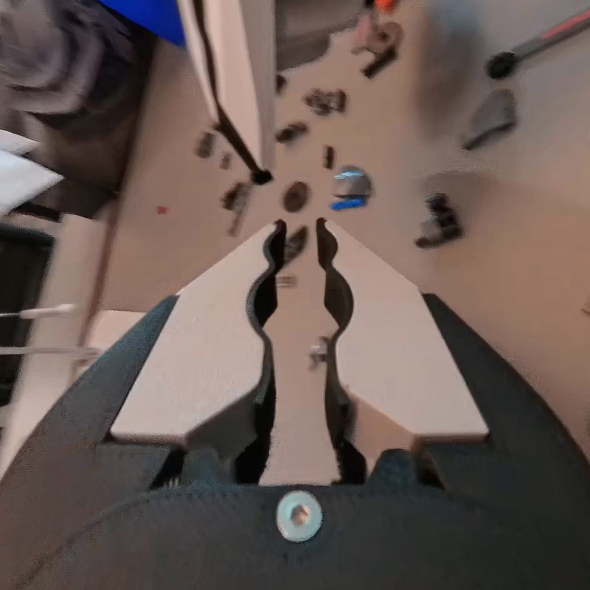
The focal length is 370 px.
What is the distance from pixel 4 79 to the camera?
0.352 metres

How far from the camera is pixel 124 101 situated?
44.3 cm

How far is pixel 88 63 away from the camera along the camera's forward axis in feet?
1.330

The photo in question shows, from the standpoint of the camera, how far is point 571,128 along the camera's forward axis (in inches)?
6.35

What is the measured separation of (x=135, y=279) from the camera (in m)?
0.388

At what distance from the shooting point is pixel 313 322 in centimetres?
23.8

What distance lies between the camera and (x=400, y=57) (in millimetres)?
226

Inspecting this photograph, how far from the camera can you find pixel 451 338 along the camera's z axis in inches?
3.23

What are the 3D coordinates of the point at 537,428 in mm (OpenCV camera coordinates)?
(42, 22, 65)

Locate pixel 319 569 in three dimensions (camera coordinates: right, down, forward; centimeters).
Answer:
(0.3, 3.3, 4.8)

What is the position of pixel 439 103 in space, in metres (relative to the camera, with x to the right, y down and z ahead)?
(0.086, -0.115, 0.204)

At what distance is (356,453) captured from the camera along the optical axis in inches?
8.04
